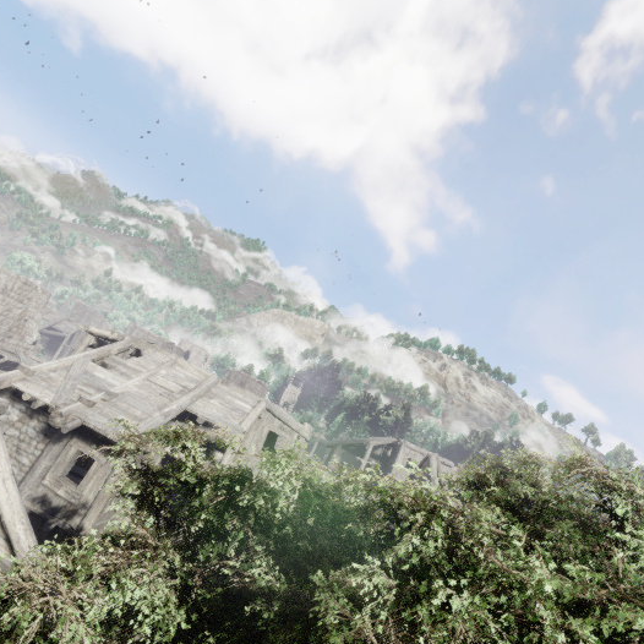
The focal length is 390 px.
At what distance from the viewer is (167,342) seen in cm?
4961

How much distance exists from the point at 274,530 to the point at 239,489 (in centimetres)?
109

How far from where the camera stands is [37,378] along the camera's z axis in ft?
43.2

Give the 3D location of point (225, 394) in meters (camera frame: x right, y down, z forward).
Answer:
(-4.21, 3.18, 16.97)

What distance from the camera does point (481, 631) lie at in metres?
3.90

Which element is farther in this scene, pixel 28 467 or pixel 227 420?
pixel 227 420

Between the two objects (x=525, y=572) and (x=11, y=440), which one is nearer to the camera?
(x=525, y=572)

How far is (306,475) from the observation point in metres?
6.08

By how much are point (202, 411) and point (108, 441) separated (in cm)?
344

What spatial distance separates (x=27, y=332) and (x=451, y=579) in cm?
3646

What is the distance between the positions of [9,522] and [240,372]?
4084cm

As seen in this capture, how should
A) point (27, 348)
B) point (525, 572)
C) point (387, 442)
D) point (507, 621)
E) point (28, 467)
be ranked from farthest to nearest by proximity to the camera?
point (387, 442)
point (27, 348)
point (28, 467)
point (525, 572)
point (507, 621)

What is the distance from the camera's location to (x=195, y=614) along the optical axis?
5718mm

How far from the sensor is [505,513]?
5.87 meters

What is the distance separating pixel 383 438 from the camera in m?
38.4

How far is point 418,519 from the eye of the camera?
15.1 ft

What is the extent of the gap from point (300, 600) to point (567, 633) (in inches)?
118

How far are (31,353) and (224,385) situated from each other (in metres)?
21.1

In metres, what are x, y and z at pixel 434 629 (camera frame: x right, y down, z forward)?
(1.07, 2.97, 3.85)

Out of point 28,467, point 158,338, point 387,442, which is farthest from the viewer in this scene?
point 158,338

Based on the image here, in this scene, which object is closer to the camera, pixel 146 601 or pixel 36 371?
pixel 146 601

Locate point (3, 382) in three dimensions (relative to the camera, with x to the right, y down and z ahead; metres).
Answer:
(-10.19, 1.95, 12.31)

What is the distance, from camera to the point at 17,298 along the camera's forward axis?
86.7ft
